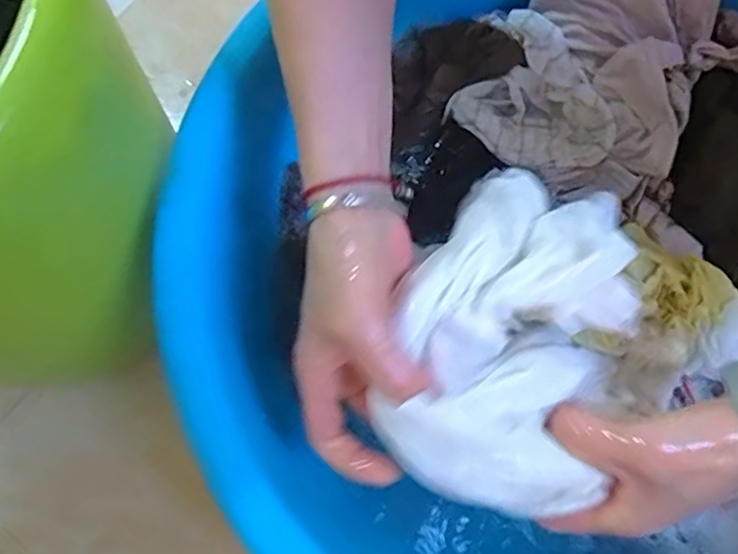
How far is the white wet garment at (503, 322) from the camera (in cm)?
31.3
